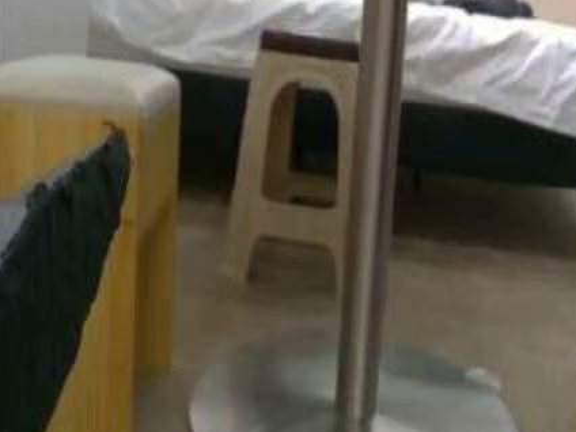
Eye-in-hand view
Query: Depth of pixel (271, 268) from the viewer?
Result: Estimated at 1.70 meters.
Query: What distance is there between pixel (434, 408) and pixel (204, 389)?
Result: 0.39 meters
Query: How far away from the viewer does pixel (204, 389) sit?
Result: That's 1.14 meters.
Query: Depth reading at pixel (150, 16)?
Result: That's 2.11 meters.
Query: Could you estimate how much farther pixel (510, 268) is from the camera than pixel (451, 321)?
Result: Around 0.33 meters, I think.
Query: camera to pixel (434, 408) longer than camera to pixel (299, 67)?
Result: no
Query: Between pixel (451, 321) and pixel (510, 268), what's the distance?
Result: My estimate is 0.43 meters.
